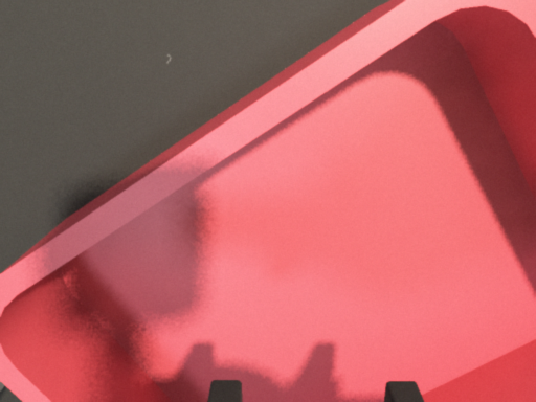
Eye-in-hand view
The surface at (74, 198) left of the gripper? (yes/no)
Answer:
Yes.
the tray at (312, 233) relative to the jaws, all three axes please
No need to be exact.
Answer:
3 millimeters to the right, then 25 millimeters up, then 52 millimeters forward.
Work out where to send the fingers, relative to themselves, to reach the surface at (410, 235). No need to be exact.
Answer:
40 millimeters to the right, then 25 millimeters up, then 53 millimeters forward.
In the wrist cam, what up/down offset separates the end effector's pointing axis from the surface at (74, 198)? No need to be exact.
Answer:
38 millimeters up.
What is the current distance between the fingertips and the surface at (136, 304)? No need to be exact.
Answer:
Approx. 81 millimeters.
